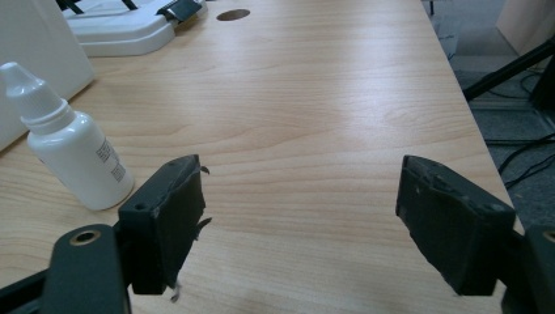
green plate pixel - green plate not found
Euclidean the bottle at (72, 149)–the spot at pixel (377, 109) - 183mm
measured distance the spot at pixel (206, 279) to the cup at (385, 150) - not in view
